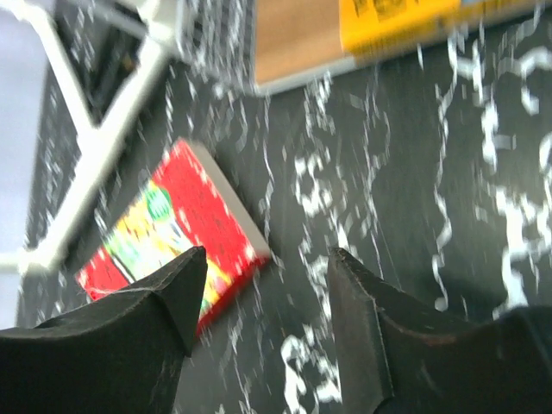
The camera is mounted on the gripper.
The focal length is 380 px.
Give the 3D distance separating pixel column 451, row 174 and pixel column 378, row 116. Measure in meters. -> about 0.062 meters
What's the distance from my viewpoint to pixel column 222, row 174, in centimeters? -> about 32.7 centimeters
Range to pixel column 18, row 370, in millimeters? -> about 48 millimeters
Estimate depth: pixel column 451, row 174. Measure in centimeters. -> about 21.1 centimeters
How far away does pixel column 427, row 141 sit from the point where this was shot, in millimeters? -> about 222 millimeters
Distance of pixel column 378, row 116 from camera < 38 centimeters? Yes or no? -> yes
